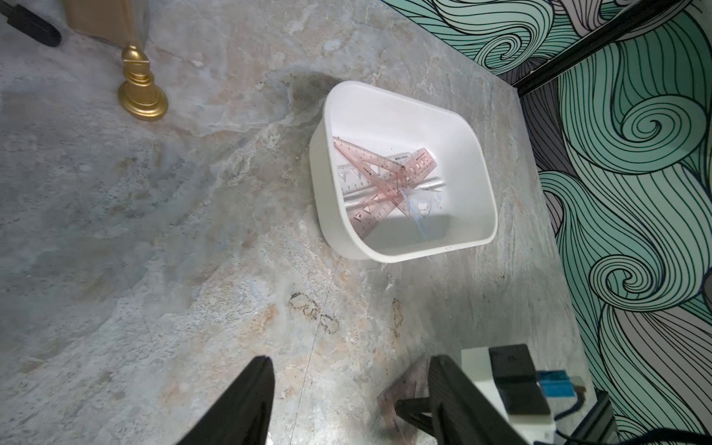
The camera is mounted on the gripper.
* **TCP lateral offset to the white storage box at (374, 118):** right 1.1 inches
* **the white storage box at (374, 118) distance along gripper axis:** 9.8 inches
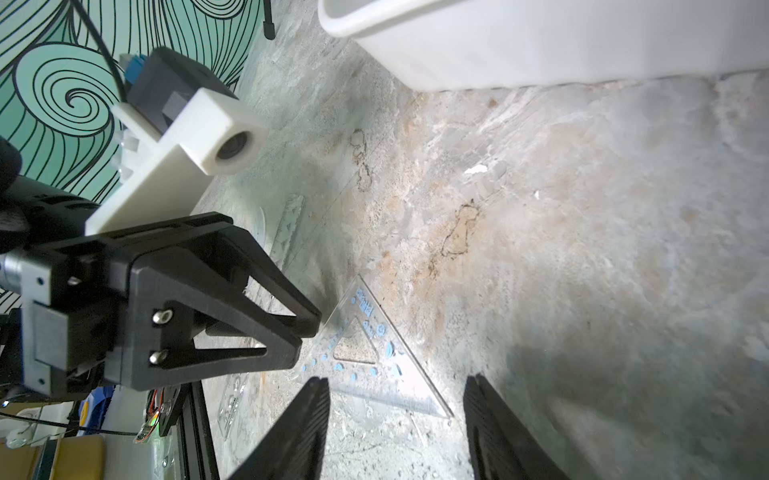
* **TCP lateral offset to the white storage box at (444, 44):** right 0.8 inches
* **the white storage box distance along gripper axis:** 2.7 inches
